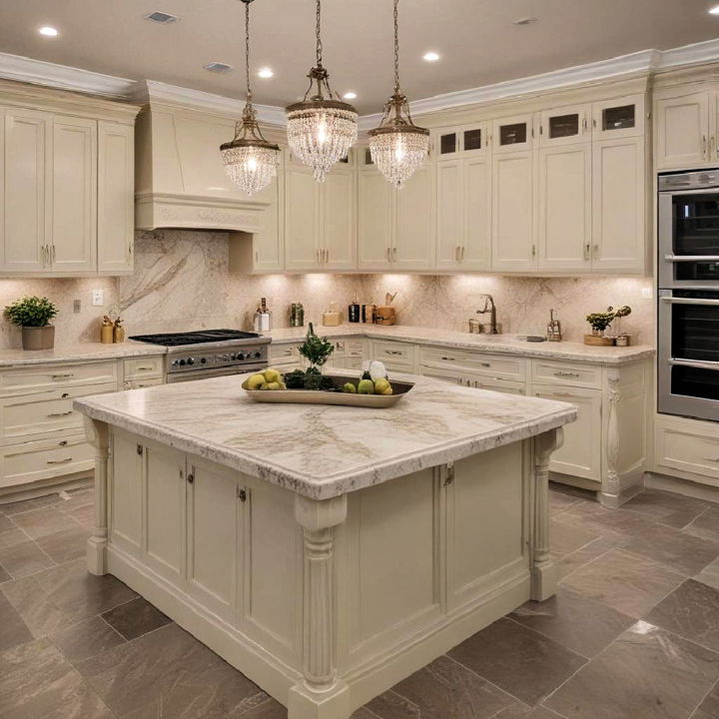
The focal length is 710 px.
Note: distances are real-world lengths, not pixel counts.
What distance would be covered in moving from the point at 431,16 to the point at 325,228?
9.15ft

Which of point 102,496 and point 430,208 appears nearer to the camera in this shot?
point 102,496

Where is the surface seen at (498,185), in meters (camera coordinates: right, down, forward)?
(1.10, -1.37, 5.59)

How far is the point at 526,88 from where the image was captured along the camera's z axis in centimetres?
533

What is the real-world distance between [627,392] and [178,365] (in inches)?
126

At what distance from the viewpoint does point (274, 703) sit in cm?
250

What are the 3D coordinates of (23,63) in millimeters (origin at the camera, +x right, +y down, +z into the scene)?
(-2252, -1984, 4754)

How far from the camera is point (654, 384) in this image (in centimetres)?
495

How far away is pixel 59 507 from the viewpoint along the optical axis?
460 cm

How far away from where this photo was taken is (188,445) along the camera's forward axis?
8.57ft

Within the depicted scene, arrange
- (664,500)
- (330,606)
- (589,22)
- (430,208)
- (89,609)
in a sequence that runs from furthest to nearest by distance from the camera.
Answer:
1. (430,208)
2. (664,500)
3. (589,22)
4. (89,609)
5. (330,606)

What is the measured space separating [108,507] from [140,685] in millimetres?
1133

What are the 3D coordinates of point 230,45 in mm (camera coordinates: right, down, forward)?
(-810, -1968, 4445)

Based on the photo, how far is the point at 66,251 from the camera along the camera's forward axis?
5012 mm

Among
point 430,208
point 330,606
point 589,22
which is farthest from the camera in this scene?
point 430,208

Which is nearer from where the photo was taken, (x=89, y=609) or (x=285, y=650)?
(x=285, y=650)

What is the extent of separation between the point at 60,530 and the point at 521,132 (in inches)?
168

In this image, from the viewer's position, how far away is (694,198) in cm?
459

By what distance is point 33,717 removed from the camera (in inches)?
95.6

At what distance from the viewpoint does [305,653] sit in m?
2.36

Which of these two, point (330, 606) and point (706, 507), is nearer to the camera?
point (330, 606)

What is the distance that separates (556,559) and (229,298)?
3.73 m

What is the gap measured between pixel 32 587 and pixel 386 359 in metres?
3.54
